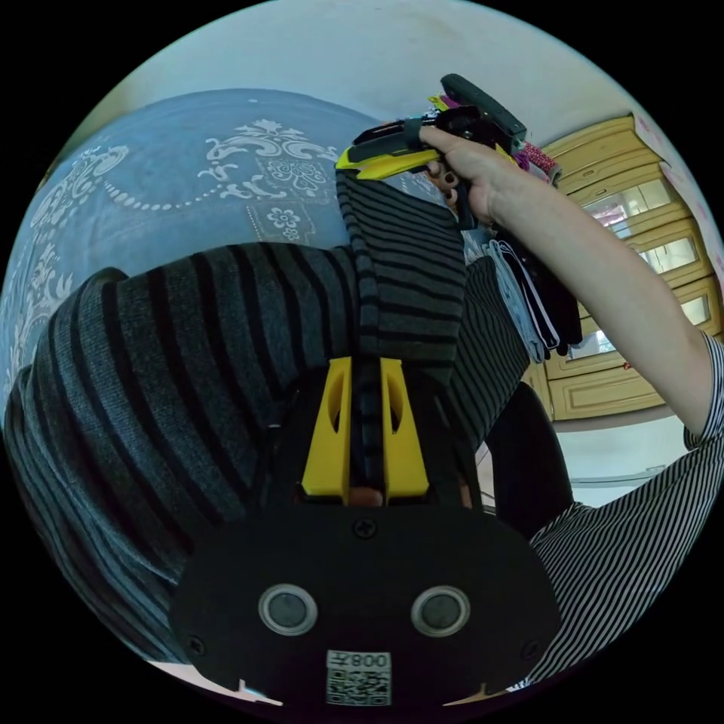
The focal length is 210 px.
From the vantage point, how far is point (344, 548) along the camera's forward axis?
4.2cm

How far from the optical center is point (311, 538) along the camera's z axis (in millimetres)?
44

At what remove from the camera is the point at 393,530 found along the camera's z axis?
0.152ft
